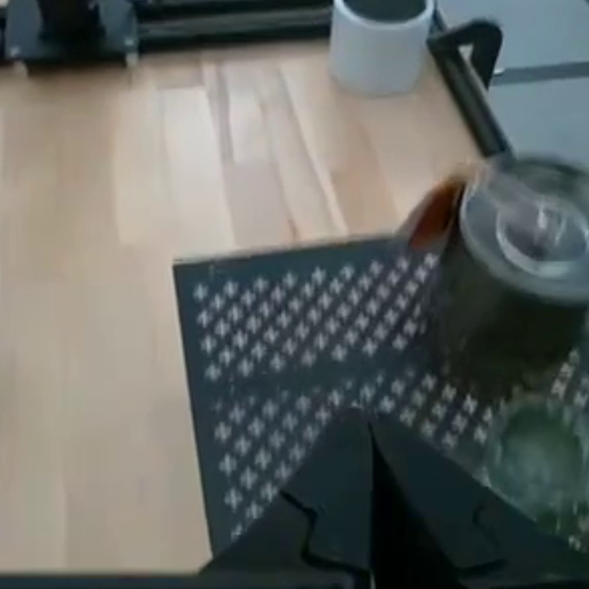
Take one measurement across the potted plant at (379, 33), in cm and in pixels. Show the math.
Physical span ~ 8.9 cm
Edges: (332, 33), (427, 33)
Span in pixels = 427 - 332 = 95 px
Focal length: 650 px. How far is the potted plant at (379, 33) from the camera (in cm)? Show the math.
Depth = focal length * physical span / span in pixels = 650 * 8.9 / 95 = 60.9 cm
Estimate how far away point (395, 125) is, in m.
0.624
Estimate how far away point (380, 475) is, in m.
0.084
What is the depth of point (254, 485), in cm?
29.2
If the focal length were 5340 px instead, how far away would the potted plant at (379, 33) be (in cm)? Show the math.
Depth = focal length * physical span / span in pixels = 5340 * 8.9 / 95 = 500.3 cm
